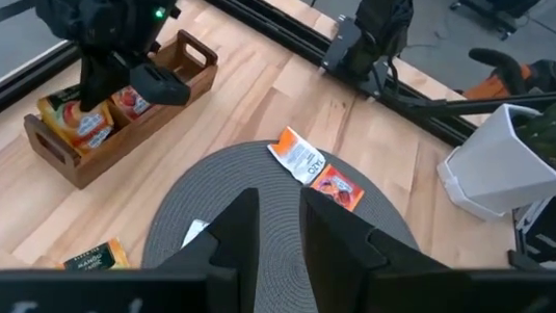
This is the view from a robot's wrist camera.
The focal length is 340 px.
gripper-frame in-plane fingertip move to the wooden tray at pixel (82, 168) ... left 18.6cm and down 8.6cm
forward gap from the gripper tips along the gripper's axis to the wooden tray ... 22.4cm
